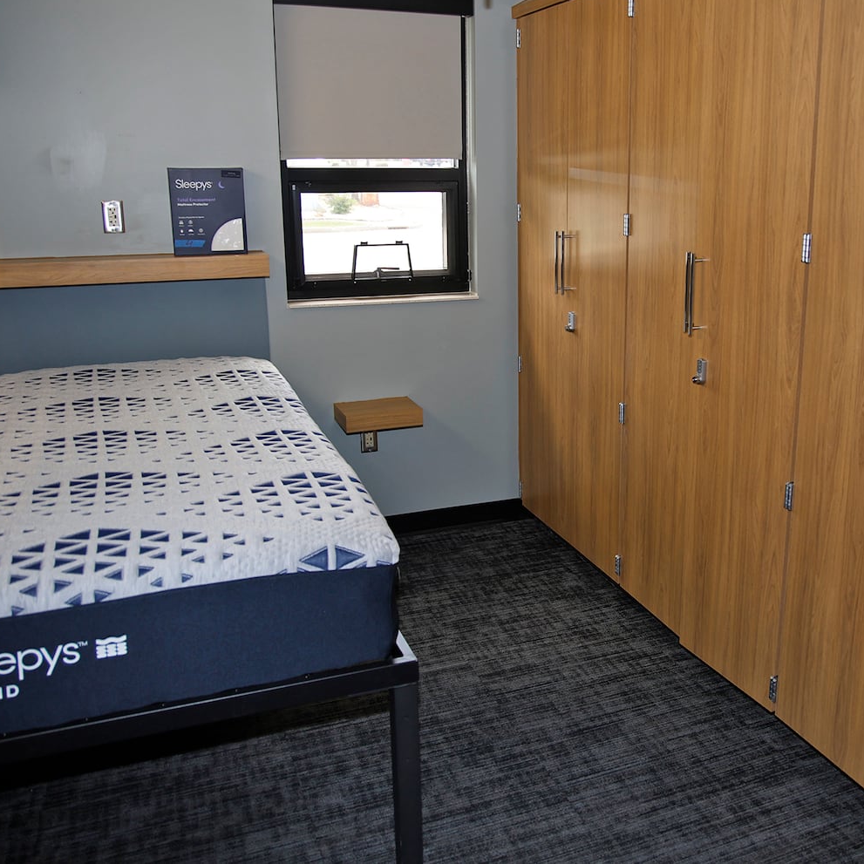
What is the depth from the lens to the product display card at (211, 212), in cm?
352.7
